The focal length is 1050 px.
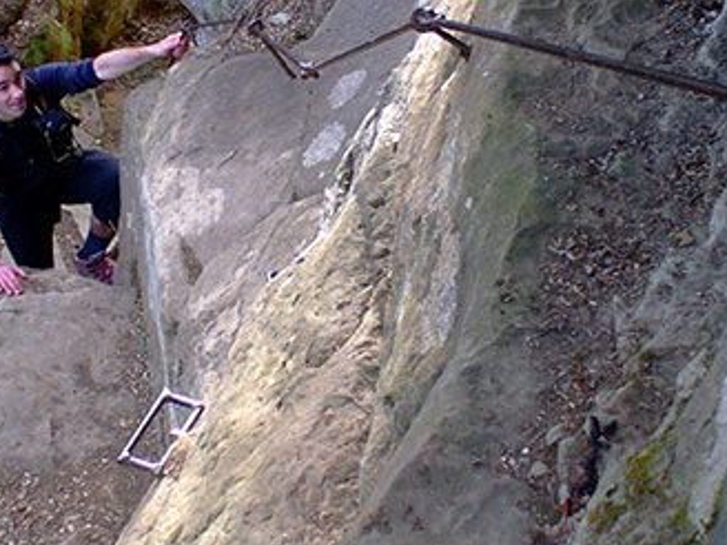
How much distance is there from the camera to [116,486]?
15.1ft

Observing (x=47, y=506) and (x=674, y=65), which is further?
(x=47, y=506)

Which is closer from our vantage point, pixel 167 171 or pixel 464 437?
pixel 464 437

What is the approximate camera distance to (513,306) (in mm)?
2444

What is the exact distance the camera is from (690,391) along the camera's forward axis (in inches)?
80.0

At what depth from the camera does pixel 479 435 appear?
2313mm

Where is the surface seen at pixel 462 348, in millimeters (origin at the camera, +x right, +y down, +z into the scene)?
(230, 177, 2474)

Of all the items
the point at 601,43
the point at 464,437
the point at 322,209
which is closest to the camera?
the point at 464,437

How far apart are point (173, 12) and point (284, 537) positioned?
11252mm

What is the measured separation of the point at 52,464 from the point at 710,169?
330cm

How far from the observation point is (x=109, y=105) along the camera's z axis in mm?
11867

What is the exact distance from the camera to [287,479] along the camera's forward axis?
2802 millimetres

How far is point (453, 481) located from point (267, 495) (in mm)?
719

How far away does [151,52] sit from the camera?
5184mm

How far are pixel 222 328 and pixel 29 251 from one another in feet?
8.93

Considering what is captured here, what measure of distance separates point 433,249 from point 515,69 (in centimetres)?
52

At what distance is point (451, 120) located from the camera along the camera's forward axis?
2.96 m

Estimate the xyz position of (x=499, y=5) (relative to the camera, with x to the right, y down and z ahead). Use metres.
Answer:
(0.39, -0.77, 2.98)

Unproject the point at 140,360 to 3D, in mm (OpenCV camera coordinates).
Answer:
(-1127, 440, 5305)

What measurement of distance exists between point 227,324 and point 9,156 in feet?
7.12

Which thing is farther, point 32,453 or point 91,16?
point 91,16

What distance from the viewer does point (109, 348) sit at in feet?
17.5

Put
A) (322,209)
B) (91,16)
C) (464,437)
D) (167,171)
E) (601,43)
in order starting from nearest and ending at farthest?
(464,437) < (601,43) < (322,209) < (167,171) < (91,16)
